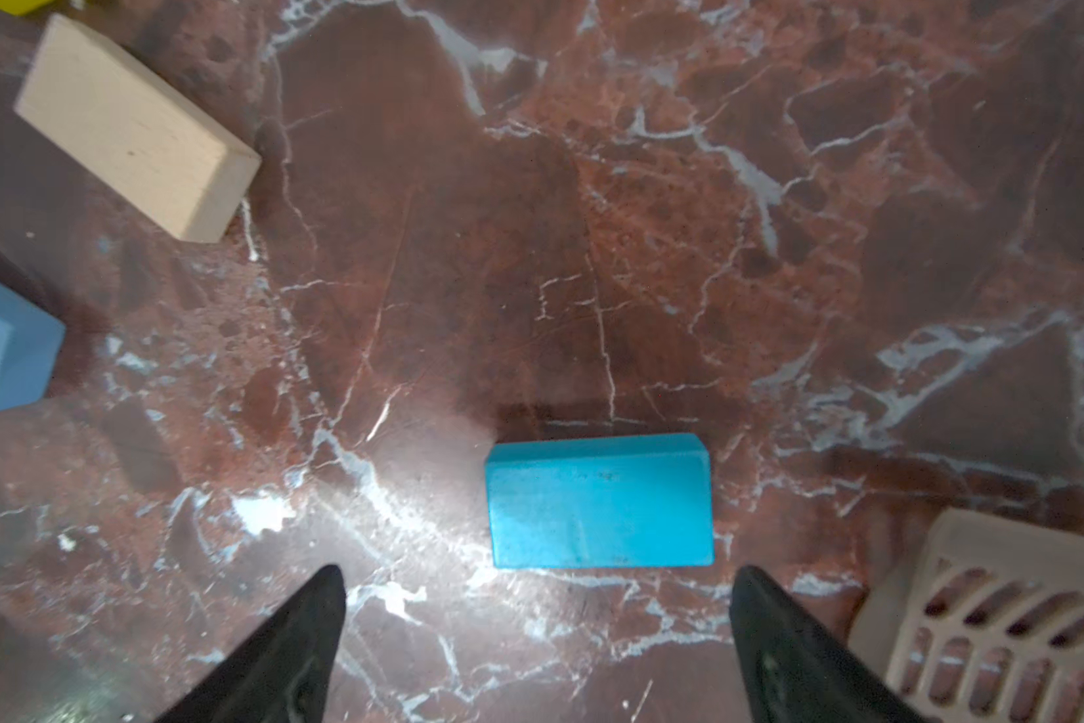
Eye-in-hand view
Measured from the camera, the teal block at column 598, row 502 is 0.12 m away.
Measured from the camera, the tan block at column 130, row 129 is 0.12 m away.
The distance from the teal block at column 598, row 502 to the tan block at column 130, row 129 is 0.16 m.
